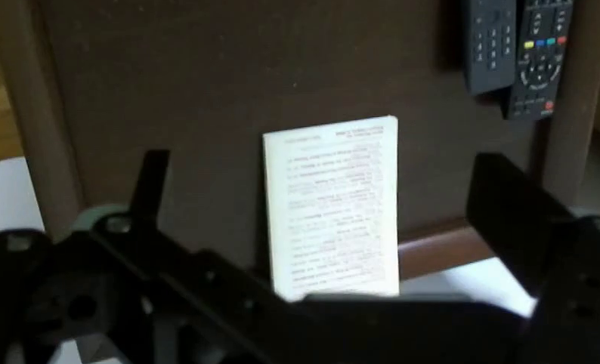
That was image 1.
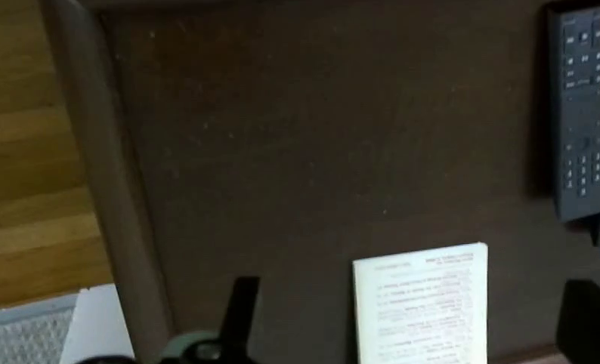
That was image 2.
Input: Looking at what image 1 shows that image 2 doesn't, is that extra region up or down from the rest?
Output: down
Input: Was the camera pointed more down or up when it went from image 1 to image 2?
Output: up
